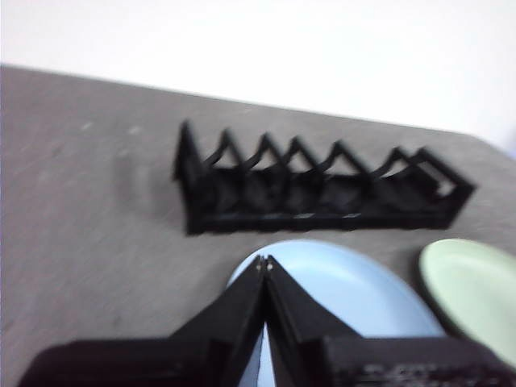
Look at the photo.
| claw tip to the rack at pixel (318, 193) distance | 0.31 metres. |
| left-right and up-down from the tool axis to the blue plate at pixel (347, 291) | Right by 0.09 metres, down by 0.16 metres. |
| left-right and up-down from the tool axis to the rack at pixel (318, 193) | Right by 0.07 metres, down by 0.08 metres. |
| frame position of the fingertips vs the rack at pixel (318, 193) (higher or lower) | Lower. |
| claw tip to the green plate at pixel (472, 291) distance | 0.40 metres. |
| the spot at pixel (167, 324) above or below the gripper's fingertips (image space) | Below. |
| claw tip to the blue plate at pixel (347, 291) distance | 0.27 metres. |
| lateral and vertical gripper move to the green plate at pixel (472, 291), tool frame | Right by 0.25 metres, down by 0.19 metres. |
